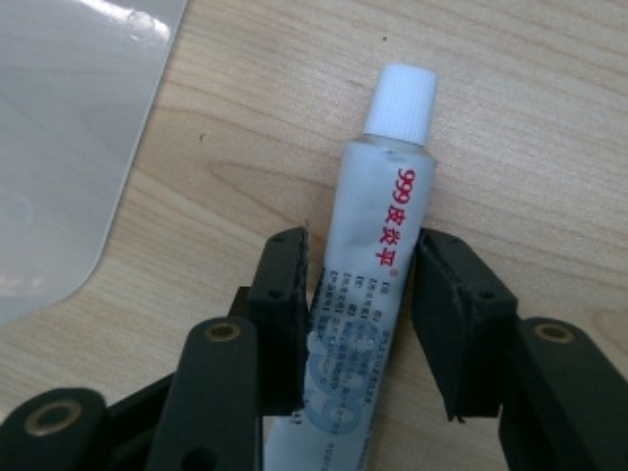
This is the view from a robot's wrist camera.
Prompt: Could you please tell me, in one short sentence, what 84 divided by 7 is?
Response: 84 divided by 7 is 12.

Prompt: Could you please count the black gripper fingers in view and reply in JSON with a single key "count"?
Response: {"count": 2}

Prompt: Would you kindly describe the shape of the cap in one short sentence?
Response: The cap is roughly cylindrical, tapering slightly towards its flat end.

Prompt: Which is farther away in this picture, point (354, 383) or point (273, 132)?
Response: point (273, 132)

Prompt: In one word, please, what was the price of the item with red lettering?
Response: Unknown

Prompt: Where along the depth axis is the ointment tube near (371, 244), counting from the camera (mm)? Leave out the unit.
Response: 81

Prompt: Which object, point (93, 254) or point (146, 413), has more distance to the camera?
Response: point (93, 254)

